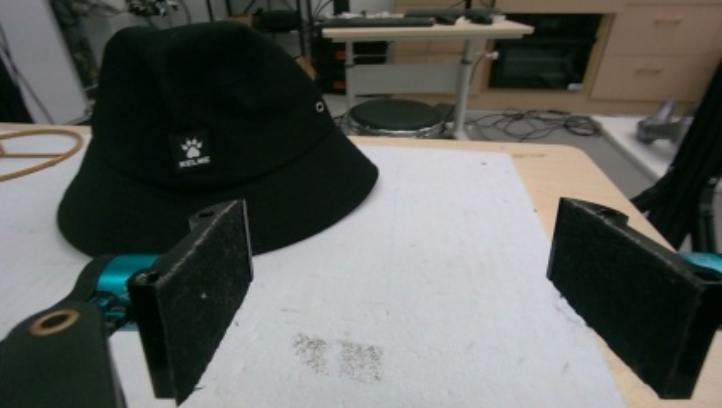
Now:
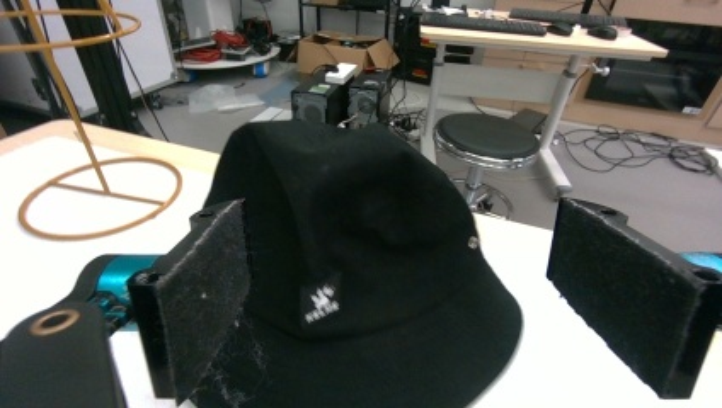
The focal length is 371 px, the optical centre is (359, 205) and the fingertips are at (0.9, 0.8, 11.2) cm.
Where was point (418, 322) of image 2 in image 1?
[281, 170]
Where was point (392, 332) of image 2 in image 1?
[260, 179]
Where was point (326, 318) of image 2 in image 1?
[198, 167]
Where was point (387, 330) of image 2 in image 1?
[256, 179]
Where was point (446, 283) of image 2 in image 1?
[302, 139]
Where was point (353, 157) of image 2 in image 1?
[198, 33]
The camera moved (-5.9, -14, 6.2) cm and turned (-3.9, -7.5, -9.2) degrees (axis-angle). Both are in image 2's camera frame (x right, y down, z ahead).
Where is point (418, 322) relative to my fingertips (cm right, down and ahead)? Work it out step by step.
Same point in image 1: (281, 170)
Lens distortion: small
Without the rotation = (281, 170) rotated by (3.9, 7.5, 9.2) degrees = (338, 137)
Disparity in y = 137 − 322 = -185 px
Pixels from centre = 137 − 205 = -68 px
Depth = (focal length × move down − pixels from centre × move ahead) / disparity = (371 × (-14) − (-68) × 6.2) / (-185) = (-5194 − (-421.6)) / (-185) = -4772.4 / (-185) = 25.8 cm
Right of the camera = (x − centre x) × depth / focal length = (418 − 359) × 25.8 / 371 = 4.1 cm
Down from the camera = (y − centre y) × depth / focal length = (322 − 205) × 25.8 / 371 = 8.1 cm
Offset = (right, down, depth) − fingertips = (4.1, 8.1, 25.8) − (0.9, 0.8, 11.2) = (3.2, 7.3, 14.6) cm
Would closing now pinch that exact spot? no
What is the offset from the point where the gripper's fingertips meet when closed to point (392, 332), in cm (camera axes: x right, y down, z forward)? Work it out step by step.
Same point in image 1: (260, 179)
Lens distortion: small
Without the rotation = (260, 179) rotated by (3.9, 7.5, 9.2) degrees = (317, 143)
Disparity in y = 143 − 332 = -189 px
Pixels from centre = 143 − 205 = -62 px
Depth = (focal length × move down − pixels from centre × move ahead) / disparity = (371 × (-14) − (-62) × 6.2) / (-189) = (-5194 − (-384.4)) / (-189) = -4809.6 / (-189) = 25.4 cm
Right of the camera = (x − centre x) × depth / focal length = (392 − 359) × 25.4 / 371 = 2.3 cm
Down from the camera = (y − centre y) × depth / focal length = (332 − 205) × 25.4 / 371 = 8.7 cm
Offset = (right, down, depth) − fingertips = (2.3, 8.7, 25.4) − (0.9, 0.8, 11.2) = (1.4, 7.9, 14.2) cm
Would closing now pinch that exact spot? no
